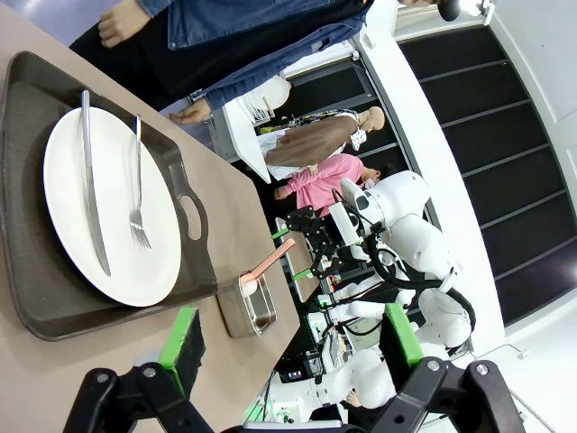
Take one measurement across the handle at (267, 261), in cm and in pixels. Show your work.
Physical span ≈ 11.1 cm
Edge pixels: (252, 276), (293, 239)
Span in the image = sqrt((293 - 252)^2 + (276 - 239)^2) = 55 px
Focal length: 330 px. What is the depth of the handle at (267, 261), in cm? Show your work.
Distance from the camera = focal length * physical span / span in the image = 330 * 11.1 / 55 = 66.6 cm
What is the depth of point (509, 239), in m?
4.088
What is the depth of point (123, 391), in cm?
8.5
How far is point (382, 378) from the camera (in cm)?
89.4
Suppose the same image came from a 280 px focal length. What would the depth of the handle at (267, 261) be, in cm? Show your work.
Distance from the camera = focal length * physical span / span in the image = 280 * 11.1 / 55 = 56.5 cm
